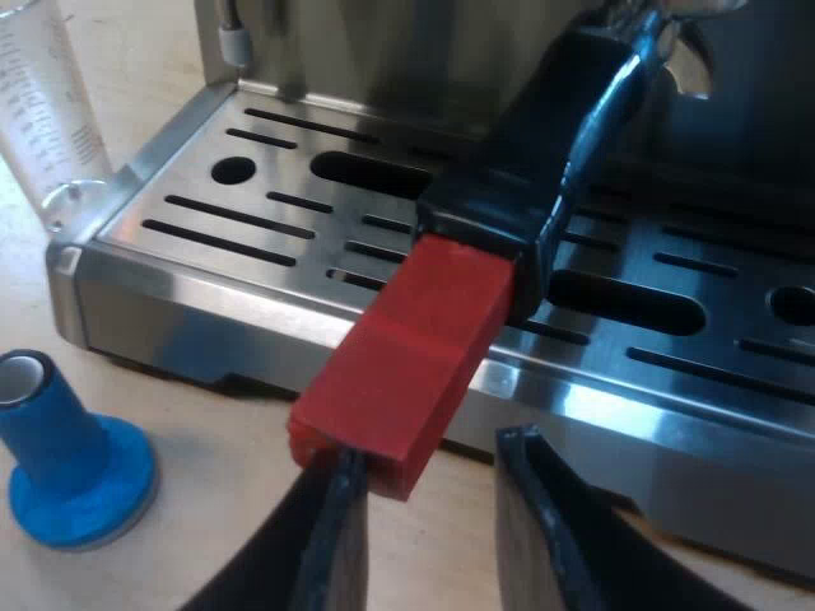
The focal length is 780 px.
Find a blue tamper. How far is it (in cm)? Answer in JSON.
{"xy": [83, 476], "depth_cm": 26.7}
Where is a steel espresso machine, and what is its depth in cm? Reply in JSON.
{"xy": [236, 248], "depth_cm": 29.9}
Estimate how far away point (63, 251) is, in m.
0.299
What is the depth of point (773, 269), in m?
0.279
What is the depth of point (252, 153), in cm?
33.2
